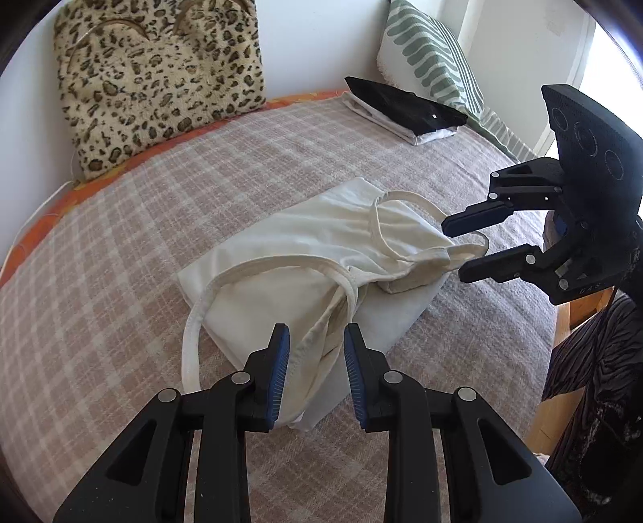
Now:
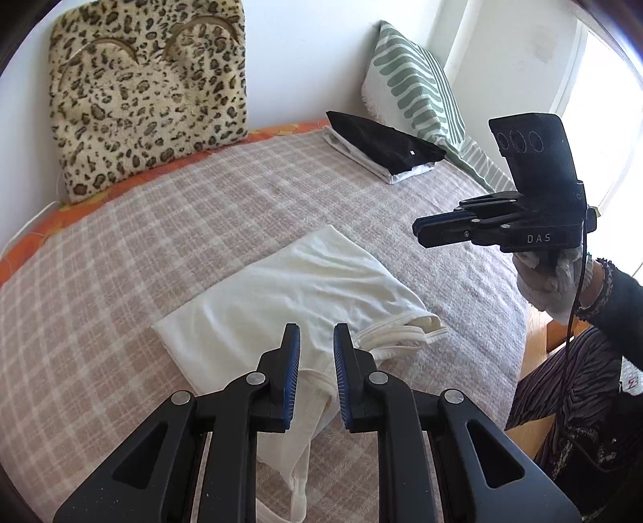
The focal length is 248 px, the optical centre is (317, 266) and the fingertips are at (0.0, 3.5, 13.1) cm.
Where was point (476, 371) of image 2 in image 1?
[514, 331]
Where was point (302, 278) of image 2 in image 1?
[332, 221]
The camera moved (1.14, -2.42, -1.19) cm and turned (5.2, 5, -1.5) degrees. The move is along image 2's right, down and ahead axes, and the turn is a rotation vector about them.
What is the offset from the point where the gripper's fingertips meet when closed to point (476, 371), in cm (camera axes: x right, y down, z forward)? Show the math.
Same point in image 1: (514, 331)
Lens distortion: too large to triangulate
Estimated depth: about 20.3 cm
Right of the camera: about 16.7 cm
Down from the camera: about 11.0 cm
From the fingertips = (right, down, depth) - fingertips = (16.7, 11.0, 20.3) - (0.0, 3.5, 13.1) = (16.7, 7.5, 7.2) cm
Between the fingers? no
